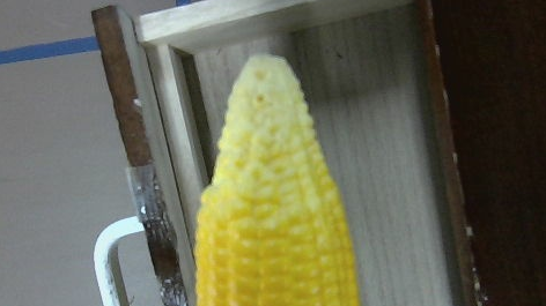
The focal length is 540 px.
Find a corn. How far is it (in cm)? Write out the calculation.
Position in the image: (278, 297)
Edges: (197, 266), (353, 261)
Size in the image = √((353 − 197)² + (266 − 261)²) = 156 px
Real size ≈ 3.9 cm
Distance from the camera = focal length × real size / size in the image = 540 × 3.9 / 156 = 13.5 cm
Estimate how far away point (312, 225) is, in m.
0.127
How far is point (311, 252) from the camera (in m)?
0.127
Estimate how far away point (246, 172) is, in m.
0.127
